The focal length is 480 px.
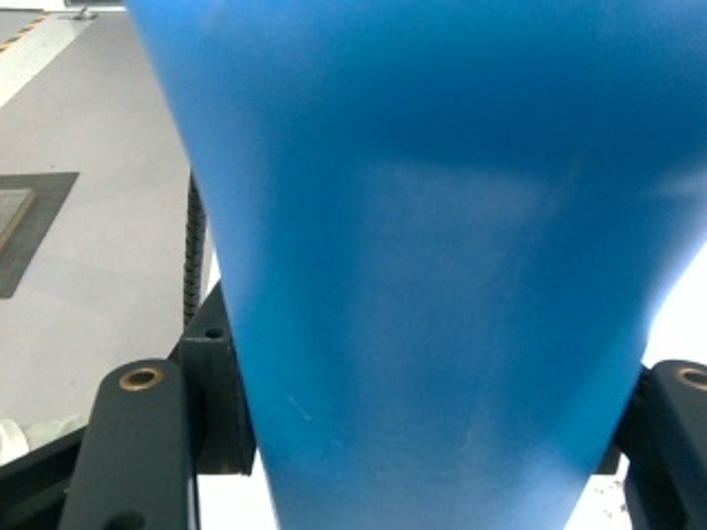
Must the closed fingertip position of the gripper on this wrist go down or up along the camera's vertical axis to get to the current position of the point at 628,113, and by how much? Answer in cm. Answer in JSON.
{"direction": "up", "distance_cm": 1.8}

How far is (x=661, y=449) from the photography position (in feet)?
0.212

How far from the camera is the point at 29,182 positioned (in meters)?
1.363

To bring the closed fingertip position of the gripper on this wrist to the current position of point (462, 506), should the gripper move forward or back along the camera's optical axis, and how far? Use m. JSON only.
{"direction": "back", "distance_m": 0.041}

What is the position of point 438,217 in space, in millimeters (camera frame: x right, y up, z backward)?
(8, 4, -44)

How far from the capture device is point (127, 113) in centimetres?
170.3

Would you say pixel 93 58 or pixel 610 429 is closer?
pixel 610 429

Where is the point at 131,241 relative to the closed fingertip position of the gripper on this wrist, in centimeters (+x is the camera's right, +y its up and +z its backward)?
(-56.4, 6.5, -107.7)

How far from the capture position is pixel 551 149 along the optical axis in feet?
0.130

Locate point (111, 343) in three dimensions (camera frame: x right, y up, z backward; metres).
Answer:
(-0.493, -0.160, -0.963)

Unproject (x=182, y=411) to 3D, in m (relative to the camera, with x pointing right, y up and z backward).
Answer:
(-0.023, -0.020, -0.064)

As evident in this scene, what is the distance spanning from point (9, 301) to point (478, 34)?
125.3 centimetres

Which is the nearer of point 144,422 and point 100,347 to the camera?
point 144,422

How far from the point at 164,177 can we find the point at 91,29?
1.474m

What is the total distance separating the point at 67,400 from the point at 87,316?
0.667 ft

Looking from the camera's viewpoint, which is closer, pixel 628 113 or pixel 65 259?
pixel 628 113

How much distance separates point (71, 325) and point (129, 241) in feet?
0.904

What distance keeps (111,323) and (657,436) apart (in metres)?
1.090

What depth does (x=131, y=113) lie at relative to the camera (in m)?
1.704

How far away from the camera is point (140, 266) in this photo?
1.129m

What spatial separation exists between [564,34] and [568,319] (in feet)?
0.094

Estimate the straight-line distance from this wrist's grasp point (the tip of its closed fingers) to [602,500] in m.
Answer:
0.218

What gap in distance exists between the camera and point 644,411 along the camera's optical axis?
72mm

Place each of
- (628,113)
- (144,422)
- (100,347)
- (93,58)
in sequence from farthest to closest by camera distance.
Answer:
1. (93,58)
2. (100,347)
3. (144,422)
4. (628,113)

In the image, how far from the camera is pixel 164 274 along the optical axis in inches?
43.87

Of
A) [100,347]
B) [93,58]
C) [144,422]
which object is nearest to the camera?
[144,422]

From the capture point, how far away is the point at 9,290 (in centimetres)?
105.1
